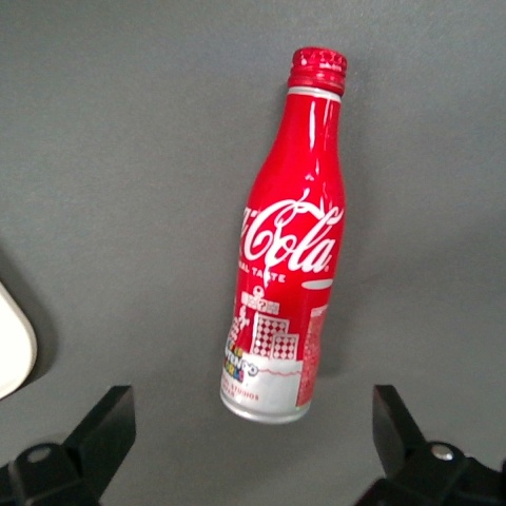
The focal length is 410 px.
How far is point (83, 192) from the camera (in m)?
0.235
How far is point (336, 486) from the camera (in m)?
0.270
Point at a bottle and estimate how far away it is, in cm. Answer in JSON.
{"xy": [294, 213], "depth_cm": 18.6}
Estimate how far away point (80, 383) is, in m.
0.256
